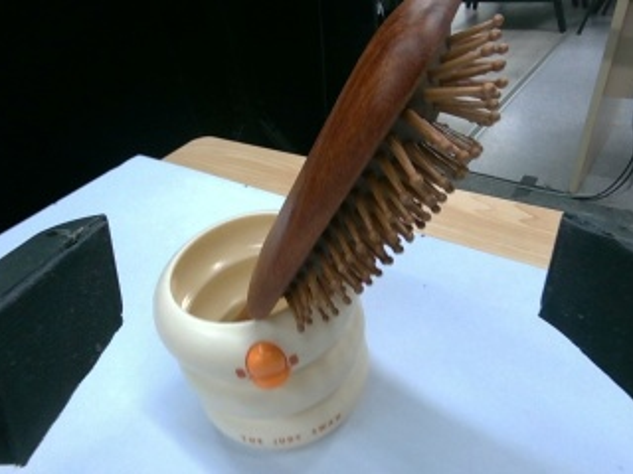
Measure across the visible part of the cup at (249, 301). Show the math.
Physical span ≈ 12.5 cm
Edge pixels: (206, 230), (327, 431)
Span in pixels = √((327 - 206)² + (431 - 230)²) = 235 px
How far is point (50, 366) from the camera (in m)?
0.069
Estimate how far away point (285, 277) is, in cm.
14.6
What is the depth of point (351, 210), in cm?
12.8
